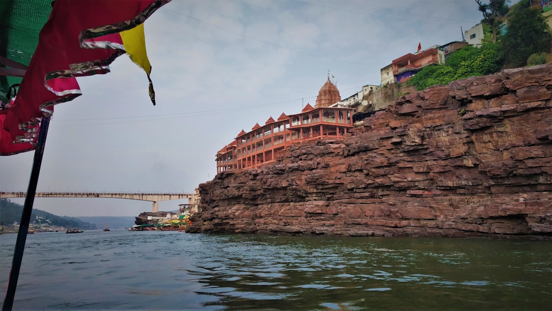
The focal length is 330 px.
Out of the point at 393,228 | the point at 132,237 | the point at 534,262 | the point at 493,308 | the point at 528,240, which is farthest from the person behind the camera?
the point at 132,237

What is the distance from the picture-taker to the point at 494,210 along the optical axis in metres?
16.7

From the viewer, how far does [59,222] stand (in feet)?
107

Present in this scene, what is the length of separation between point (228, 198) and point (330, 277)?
91.1 ft

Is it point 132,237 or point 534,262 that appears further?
point 132,237

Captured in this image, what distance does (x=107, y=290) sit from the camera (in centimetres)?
600

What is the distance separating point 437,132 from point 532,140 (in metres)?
5.17

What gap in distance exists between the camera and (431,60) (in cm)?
4709

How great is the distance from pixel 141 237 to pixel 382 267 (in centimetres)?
3032

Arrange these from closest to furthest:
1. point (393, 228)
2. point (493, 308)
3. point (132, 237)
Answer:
point (493, 308), point (393, 228), point (132, 237)

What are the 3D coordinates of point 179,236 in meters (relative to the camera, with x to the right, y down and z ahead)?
(-9.57, 8.01, 32.81)

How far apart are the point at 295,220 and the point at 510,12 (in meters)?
45.8

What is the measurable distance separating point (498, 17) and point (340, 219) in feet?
143

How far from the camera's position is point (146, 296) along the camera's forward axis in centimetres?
532

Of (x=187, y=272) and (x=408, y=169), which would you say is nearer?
(x=187, y=272)

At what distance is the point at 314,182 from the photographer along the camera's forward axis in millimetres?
25953

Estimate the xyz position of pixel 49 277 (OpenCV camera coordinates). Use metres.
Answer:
(-5.57, 3.01, 8.14)

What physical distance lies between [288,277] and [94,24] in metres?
6.49

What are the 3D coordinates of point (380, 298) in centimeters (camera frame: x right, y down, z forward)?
(158, 216, 499)

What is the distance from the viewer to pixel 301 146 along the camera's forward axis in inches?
1186

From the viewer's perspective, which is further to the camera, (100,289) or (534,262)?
(534,262)

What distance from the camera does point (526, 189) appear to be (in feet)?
56.0

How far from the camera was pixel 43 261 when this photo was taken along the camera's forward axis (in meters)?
12.8
